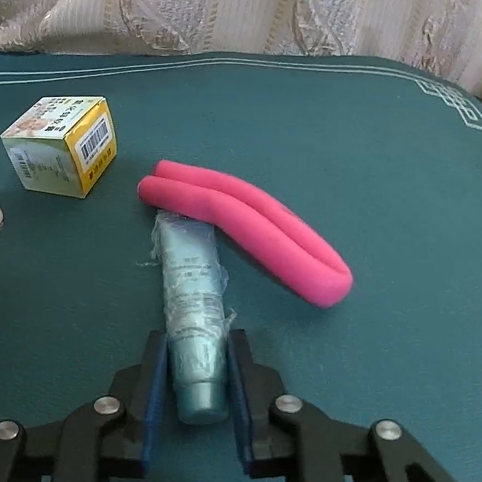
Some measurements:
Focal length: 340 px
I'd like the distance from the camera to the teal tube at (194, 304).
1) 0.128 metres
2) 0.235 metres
1
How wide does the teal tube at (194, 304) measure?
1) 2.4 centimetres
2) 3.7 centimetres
1
